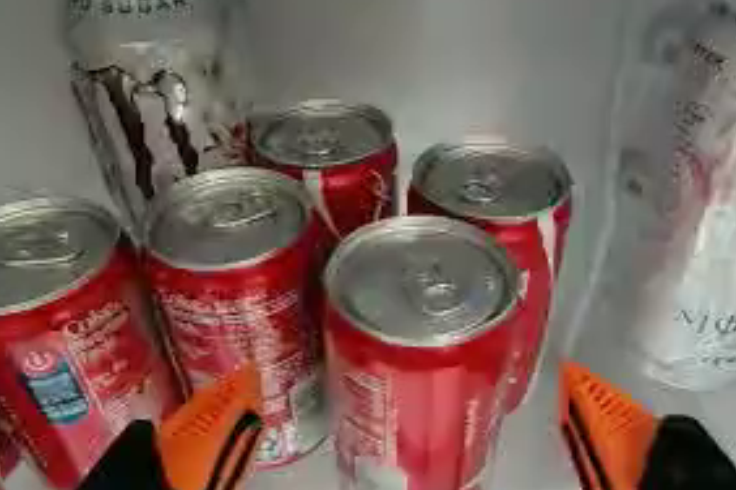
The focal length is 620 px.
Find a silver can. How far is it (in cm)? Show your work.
Position in the image: (152, 89)
Opposite edges: (78, 105), (229, 86)
Apparent span = √((229 - 78)² + (105 - 86)²) = 152 px
True span ≈ 5.5 cm
Depth = focal length × true span / apparent span = 620 × 5.5 / 152 = 22.4 cm
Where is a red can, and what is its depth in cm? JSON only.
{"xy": [421, 389], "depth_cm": 16.3}
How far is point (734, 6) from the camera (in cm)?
18.9
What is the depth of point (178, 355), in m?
0.209
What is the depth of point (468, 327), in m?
0.160
